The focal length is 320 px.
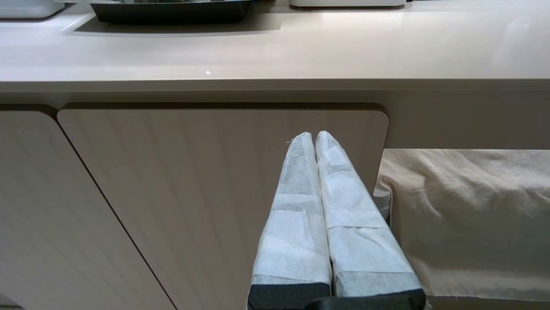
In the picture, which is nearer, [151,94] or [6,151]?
[151,94]

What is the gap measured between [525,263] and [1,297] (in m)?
1.516

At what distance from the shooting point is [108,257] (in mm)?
636

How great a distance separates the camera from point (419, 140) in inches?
15.78

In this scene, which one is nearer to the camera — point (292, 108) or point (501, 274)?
point (292, 108)

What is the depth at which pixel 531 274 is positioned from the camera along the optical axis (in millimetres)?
656

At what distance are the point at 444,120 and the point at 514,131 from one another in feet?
0.295

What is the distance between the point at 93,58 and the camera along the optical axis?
413mm

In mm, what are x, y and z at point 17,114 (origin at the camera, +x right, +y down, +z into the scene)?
(-318, -50, 409)

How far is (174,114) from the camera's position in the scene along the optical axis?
1.265 ft

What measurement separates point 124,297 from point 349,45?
740 millimetres

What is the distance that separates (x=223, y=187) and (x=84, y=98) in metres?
0.206

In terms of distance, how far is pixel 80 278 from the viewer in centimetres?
71.0

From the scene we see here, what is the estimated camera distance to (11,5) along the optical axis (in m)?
0.514

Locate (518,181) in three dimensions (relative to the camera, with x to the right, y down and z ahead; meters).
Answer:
(0.498, 0.054, 0.629)

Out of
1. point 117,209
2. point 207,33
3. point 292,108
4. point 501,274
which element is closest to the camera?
point 292,108

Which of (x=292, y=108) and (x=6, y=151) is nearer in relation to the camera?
(x=292, y=108)

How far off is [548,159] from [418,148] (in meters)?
0.449

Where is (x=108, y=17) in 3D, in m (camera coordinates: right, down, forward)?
(-0.246, -0.204, 0.488)

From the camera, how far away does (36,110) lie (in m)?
0.403

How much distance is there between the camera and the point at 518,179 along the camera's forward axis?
631 millimetres

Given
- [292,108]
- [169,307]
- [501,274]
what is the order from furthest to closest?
[169,307] > [501,274] > [292,108]

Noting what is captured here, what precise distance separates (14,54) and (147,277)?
46.4 centimetres
